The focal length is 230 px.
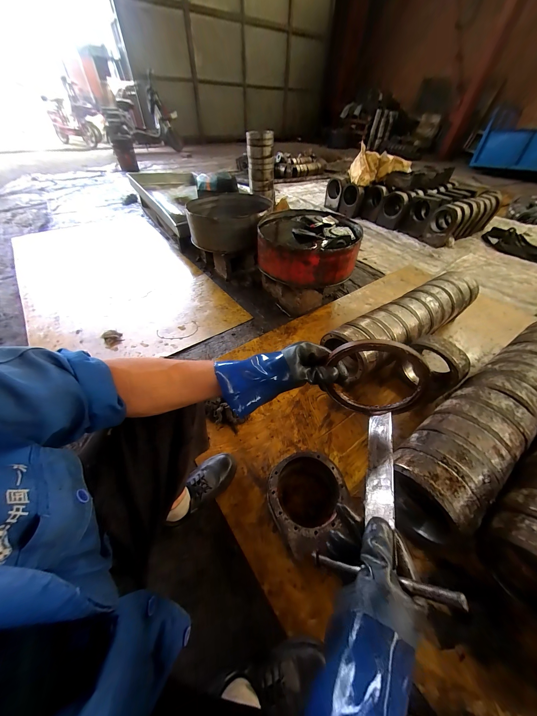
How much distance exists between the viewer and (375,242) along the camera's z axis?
77.57 inches

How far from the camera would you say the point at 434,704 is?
1.574 feet

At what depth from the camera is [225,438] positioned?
847 mm

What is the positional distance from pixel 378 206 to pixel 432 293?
4.983 ft

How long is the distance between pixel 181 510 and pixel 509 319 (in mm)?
1857

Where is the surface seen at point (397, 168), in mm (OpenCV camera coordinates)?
(1176, -1722, 2104)

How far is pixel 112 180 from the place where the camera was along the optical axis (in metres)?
2.03

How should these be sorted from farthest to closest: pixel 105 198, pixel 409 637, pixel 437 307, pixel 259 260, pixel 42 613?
pixel 105 198, pixel 259 260, pixel 437 307, pixel 409 637, pixel 42 613

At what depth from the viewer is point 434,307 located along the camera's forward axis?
3.400 ft

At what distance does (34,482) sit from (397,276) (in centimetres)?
187.5

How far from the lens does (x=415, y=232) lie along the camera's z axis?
2.02 metres

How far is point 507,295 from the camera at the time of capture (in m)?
1.49

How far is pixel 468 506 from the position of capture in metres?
0.53

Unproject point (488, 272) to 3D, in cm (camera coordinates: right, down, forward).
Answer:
(158.4, -61.2, 166.5)

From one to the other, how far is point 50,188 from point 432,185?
3.21 m

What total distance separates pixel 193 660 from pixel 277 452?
1.671ft

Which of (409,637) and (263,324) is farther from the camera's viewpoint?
(263,324)

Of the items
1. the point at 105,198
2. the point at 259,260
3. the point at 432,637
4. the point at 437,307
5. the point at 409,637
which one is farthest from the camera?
the point at 105,198

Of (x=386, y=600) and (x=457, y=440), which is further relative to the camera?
(x=457, y=440)

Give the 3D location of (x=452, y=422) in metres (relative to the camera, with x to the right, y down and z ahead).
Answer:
(0.536, 0.188, 0.675)

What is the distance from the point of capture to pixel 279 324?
4.172ft

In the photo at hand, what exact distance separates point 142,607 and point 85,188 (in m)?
2.69

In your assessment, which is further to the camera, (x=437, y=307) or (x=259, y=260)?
(x=259, y=260)
